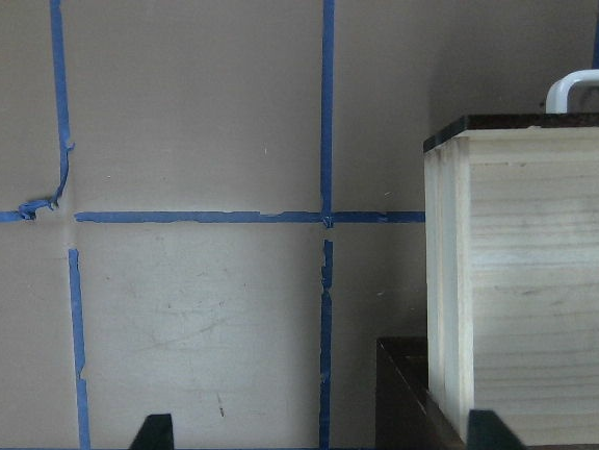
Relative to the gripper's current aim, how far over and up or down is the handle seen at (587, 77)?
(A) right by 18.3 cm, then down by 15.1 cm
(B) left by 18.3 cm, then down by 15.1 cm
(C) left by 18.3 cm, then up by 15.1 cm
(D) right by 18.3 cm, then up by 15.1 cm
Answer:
(D) right by 18.3 cm, then up by 15.1 cm
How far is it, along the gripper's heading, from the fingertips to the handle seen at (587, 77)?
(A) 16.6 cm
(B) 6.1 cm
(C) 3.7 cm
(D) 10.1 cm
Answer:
(A) 16.6 cm
